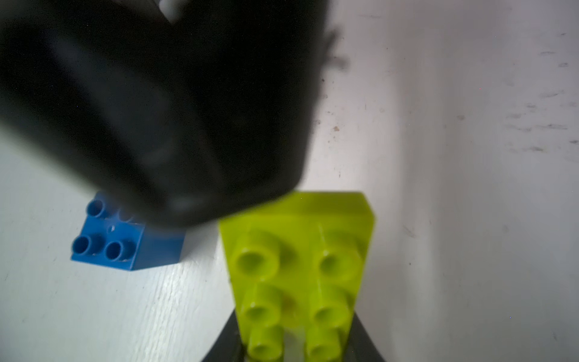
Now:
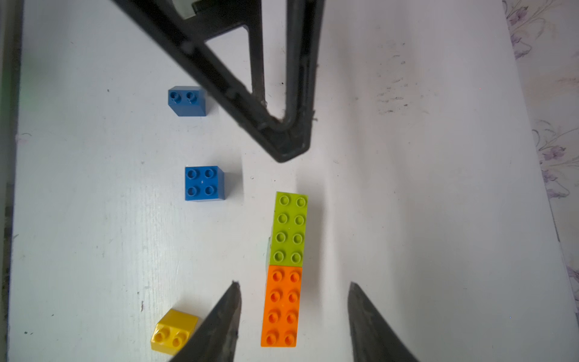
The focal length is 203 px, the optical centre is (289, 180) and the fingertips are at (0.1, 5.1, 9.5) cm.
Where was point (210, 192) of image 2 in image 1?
[118, 253]
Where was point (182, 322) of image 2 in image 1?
out of view
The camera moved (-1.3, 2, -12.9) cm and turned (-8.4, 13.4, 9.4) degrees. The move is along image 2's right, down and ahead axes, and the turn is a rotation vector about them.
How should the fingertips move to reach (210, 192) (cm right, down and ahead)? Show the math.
Match in image 1: (118, 253)
Lens distortion: small
With the camera's turn undone = (118, 253) rotated by (8.4, -13.4, -9.4) degrees = (47, 271)
Parallax in x = 47 - 210 = -163 px
Pixels from centre = 47 - 289 = -242 px
Depth = (focal length · move right - pixels from centre · move ahead) / parallax = (203 · (-1.3) - (-242) · (-12.9)) / (-163) = (-263.9 - 3121.8) / (-163) = -3385.7 / (-163) = 20.8 cm
Right of the camera = (x - centre x) · depth / focal length = (210 - 289) · 20.8 / 203 = -8.1 cm
Down from the camera = (y - centre y) · depth / focal length = (192 - 180) · 20.8 / 203 = 1.2 cm
From the fingertips = (right, down, depth) - fingertips = (-8.1, 1.2, 20.8) - (0.1, 5.1, 9.5) = (-8.2, -3.9, 11.3) cm
Is that point where the fingertips would close? no
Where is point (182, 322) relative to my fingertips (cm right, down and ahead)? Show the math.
Match in image 1: out of view, so can't triangulate
Depth by eye ≈ 20.6 cm
Right of the camera ≈ -10.9 cm
Down from the camera ≈ 13.5 cm
From the fingertips = (right, down, depth) - fingertips = (-10.9, 13.5, 20.6) - (0.1, 5.1, 9.5) = (-11.0, 8.4, 11.1) cm
Is that point where the fingertips would close? no
